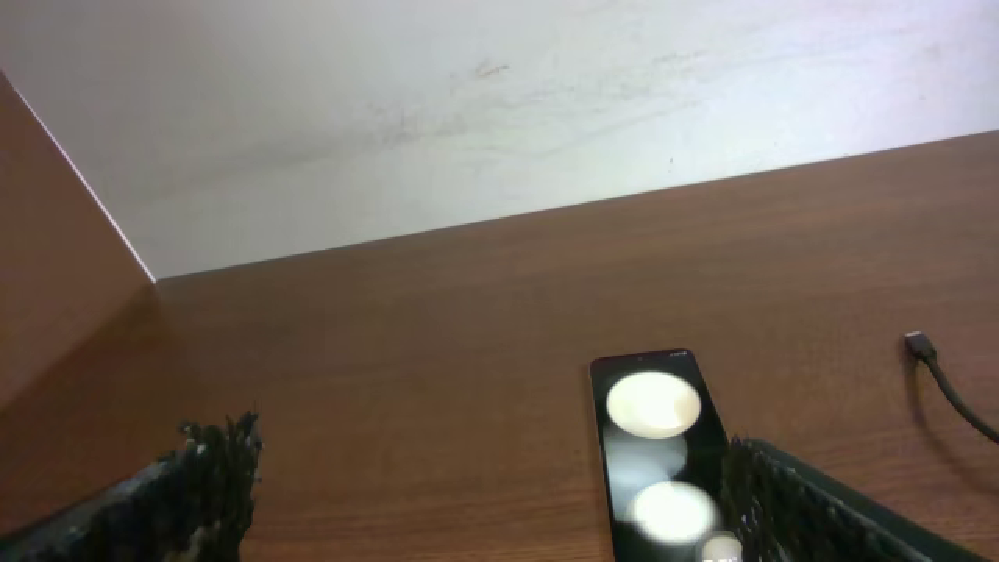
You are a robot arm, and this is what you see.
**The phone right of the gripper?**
yes

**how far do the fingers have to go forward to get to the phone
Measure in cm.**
Around 15.8 centimetres to go.

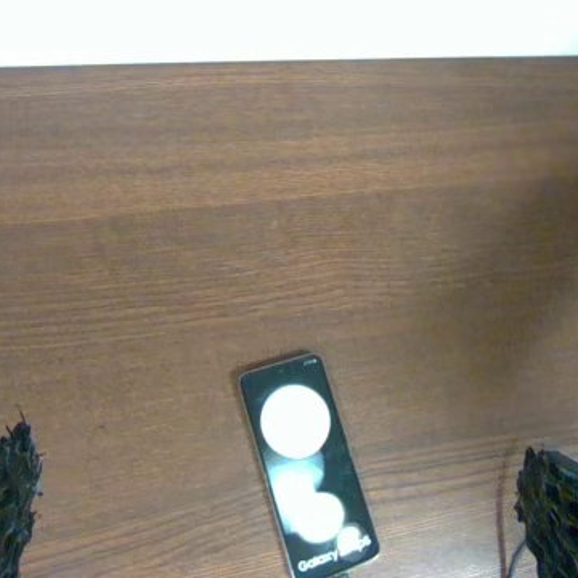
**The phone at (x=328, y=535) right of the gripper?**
yes

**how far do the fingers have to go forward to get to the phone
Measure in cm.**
Around 20.7 centimetres to go.

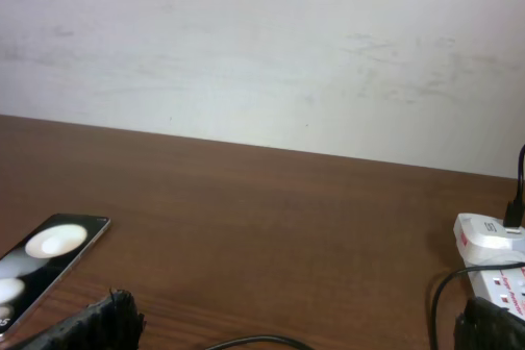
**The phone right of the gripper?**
no

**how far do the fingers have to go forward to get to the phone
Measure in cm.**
Around 16.8 centimetres to go.

